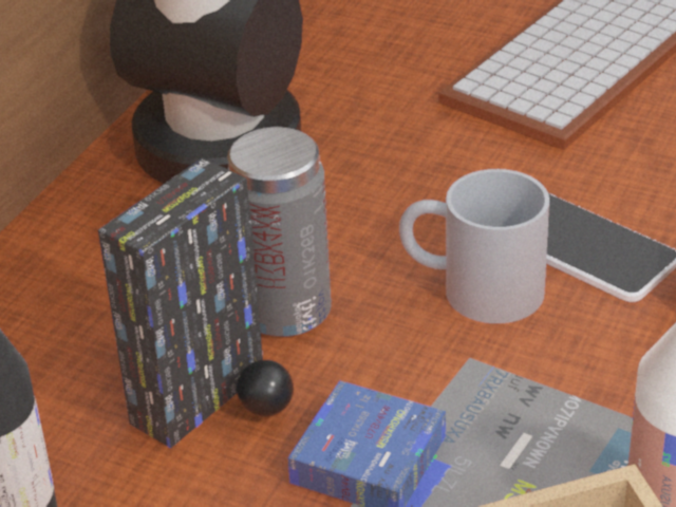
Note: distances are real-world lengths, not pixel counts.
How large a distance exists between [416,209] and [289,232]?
0.113 m

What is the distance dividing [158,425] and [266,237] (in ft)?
0.493

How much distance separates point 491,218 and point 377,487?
272mm

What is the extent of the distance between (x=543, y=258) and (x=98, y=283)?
343mm

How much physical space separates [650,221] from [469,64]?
0.903ft

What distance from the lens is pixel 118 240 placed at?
1.007 m

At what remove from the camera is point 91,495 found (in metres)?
1.070

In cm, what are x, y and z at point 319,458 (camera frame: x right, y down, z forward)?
(-1.2, 13.4, 105.4)

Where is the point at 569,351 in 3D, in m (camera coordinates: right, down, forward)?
(0.167, 0.070, 1.166)

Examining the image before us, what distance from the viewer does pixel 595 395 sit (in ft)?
3.702

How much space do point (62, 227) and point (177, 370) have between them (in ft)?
0.914

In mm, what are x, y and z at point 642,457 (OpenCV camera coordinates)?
(182, 122, 963)

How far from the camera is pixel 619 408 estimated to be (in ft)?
3.666

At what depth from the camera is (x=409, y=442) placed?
41.84 inches

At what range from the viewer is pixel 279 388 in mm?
1100

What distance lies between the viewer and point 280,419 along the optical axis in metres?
1.121

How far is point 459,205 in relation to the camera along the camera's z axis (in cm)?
119.9

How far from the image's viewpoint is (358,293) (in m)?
1.226
